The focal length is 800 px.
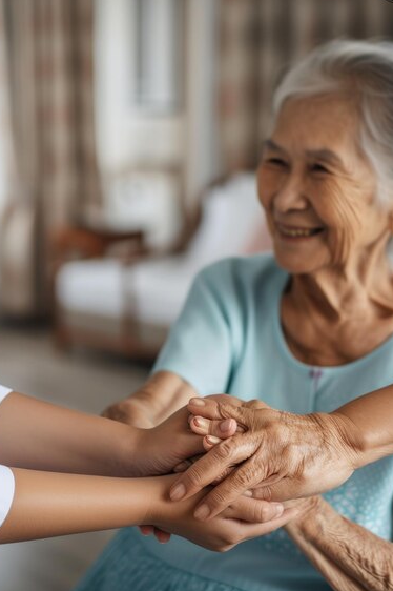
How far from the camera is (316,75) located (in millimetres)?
1368

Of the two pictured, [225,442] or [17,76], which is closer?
[225,442]

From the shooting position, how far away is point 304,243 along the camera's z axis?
1380 millimetres

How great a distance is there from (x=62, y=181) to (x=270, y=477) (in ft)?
15.3

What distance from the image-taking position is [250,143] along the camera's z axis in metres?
4.86

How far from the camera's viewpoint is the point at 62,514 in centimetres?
102

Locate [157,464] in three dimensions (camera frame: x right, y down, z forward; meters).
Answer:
(-0.06, 0.25, 1.18)

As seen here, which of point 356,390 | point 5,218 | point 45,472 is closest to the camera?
point 45,472

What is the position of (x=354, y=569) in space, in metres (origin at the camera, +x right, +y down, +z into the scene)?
(0.22, 0.39, 1.13)

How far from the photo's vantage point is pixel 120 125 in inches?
220

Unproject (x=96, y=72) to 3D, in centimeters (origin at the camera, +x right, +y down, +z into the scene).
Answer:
(-69, -153, 545)

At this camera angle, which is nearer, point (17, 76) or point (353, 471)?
point (353, 471)

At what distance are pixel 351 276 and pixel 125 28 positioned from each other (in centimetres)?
447

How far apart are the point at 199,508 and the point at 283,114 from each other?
708mm

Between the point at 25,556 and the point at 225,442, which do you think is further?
the point at 25,556

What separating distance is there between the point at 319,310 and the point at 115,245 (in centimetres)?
344

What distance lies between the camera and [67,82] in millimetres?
5434

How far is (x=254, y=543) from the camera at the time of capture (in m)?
1.27

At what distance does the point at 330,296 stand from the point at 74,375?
3211 mm

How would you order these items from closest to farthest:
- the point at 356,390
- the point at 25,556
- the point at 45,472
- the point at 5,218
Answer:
the point at 45,472
the point at 356,390
the point at 25,556
the point at 5,218

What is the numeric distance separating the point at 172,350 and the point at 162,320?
2.82 meters

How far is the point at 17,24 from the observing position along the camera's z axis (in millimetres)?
5494

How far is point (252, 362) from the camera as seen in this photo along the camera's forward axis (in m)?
1.41
